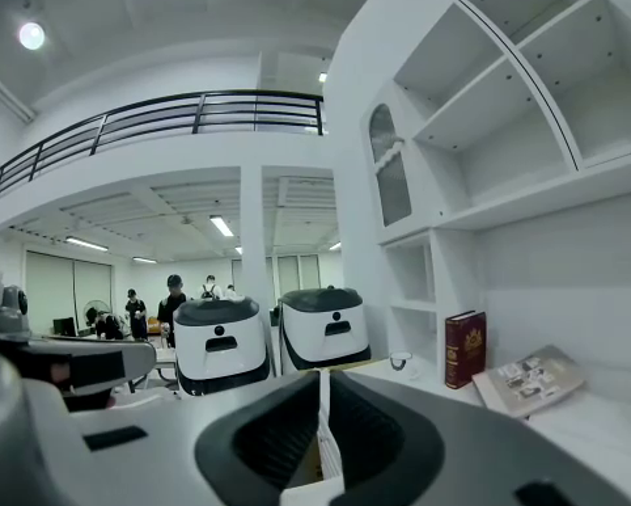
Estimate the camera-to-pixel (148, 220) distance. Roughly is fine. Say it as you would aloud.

Three hundred nineteen centimetres.

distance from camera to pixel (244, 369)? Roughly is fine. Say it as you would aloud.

Ninety-nine centimetres.

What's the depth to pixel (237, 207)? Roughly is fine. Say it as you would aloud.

Three hundred fifty-nine centimetres.

